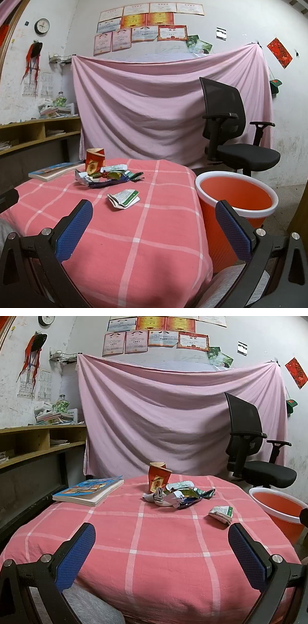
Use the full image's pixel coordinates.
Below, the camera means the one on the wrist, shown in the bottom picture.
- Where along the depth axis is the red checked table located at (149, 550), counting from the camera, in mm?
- 213 millimeters.
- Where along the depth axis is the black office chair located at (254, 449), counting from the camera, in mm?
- 1135 millimeters.
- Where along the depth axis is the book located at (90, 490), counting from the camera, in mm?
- 377 millimeters.
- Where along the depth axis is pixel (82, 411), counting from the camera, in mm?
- 1156 millimeters.
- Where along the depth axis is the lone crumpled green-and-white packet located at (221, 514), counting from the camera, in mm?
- 269 millimeters.
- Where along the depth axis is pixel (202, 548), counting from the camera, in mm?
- 214 millimeters.
